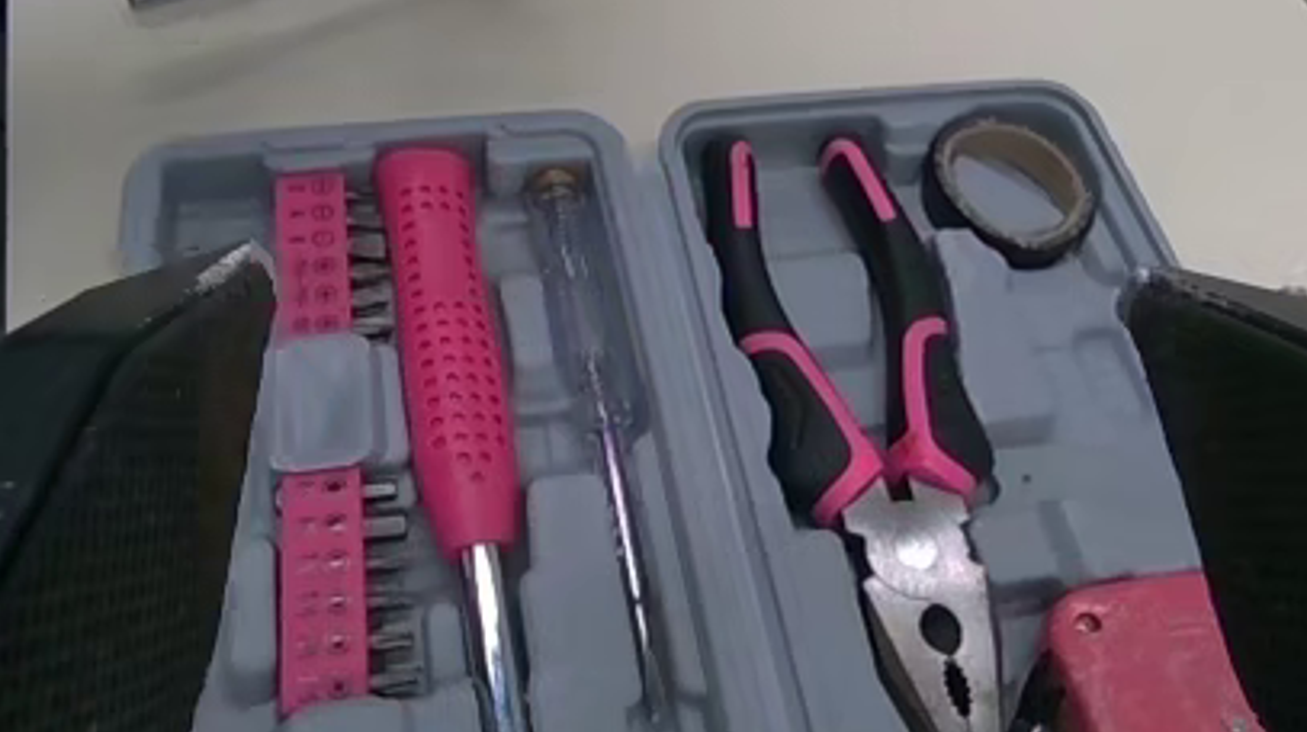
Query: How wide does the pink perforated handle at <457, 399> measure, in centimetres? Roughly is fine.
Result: 2 centimetres
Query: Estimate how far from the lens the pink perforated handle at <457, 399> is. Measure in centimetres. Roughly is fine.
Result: 26 centimetres
